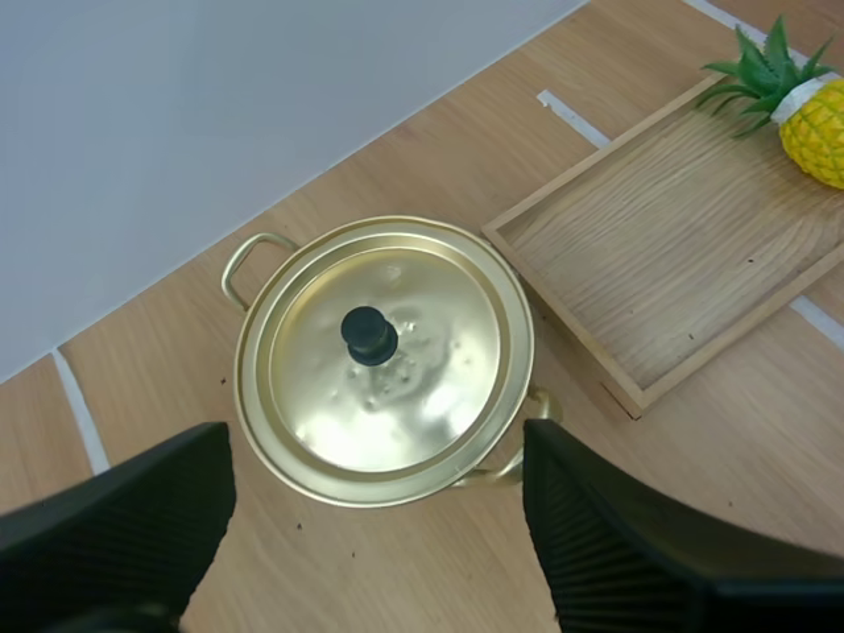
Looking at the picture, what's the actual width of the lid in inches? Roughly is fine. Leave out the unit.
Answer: 7
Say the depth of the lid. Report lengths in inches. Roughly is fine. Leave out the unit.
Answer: 10
